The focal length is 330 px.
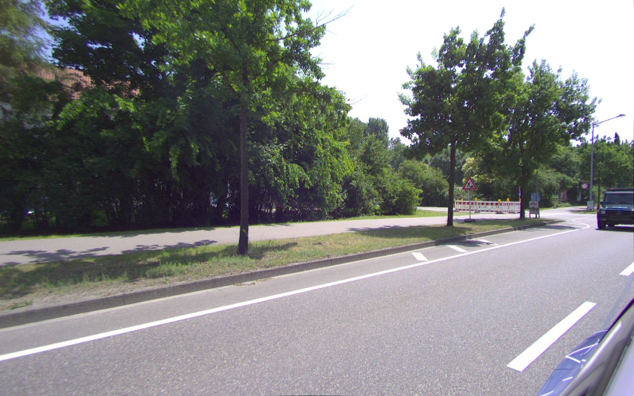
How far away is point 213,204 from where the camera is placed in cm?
1622

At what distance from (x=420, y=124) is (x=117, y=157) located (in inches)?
444

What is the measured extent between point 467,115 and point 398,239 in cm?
666

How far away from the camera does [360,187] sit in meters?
22.5

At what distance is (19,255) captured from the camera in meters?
6.47

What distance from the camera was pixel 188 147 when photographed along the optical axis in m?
11.2

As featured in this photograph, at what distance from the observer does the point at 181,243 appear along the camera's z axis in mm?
8331

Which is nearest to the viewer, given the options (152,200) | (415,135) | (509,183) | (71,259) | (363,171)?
(71,259)

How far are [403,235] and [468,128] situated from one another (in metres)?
5.46

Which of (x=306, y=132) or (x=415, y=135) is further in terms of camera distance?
(x=306, y=132)

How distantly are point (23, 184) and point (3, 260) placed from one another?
6591 millimetres

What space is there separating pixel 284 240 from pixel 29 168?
10.6m

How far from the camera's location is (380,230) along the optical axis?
1231 cm

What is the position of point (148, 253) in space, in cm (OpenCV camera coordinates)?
(-353, 123, 705)

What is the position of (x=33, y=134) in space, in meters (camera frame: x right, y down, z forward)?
(-9.91, -2.03, 11.63)

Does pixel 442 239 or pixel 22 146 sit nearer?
pixel 442 239

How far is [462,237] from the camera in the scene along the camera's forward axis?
11.4 m

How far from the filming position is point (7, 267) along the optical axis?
565 centimetres

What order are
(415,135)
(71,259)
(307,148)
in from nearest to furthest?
(71,259) < (415,135) < (307,148)

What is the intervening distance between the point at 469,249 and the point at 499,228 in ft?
19.0

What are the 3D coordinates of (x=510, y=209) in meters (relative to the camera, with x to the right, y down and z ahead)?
(18.64, 1.36, 30.90)

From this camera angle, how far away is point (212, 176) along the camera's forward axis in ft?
49.8

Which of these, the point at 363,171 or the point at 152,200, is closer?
the point at 152,200
